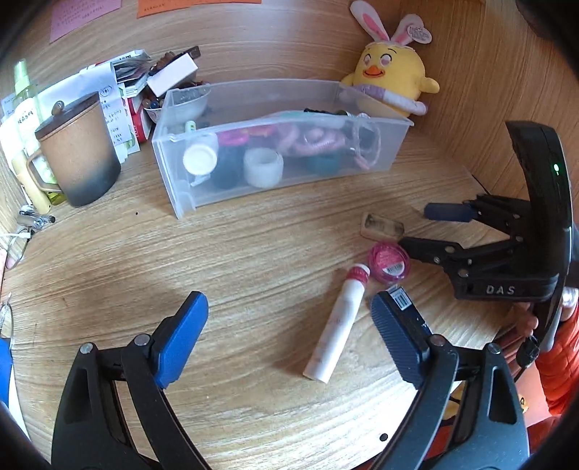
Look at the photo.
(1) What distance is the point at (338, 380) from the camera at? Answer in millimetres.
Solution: Somewhere near 111 millimetres.
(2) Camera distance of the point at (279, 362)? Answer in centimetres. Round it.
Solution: 12 centimetres from the camera.
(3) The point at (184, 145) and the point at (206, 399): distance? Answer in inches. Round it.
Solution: Around 6 inches.
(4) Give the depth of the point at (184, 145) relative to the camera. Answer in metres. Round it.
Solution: It's 0.13 metres away.
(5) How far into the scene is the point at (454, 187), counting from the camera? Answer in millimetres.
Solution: Approximately 264 millimetres.
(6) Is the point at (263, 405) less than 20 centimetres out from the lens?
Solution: Yep
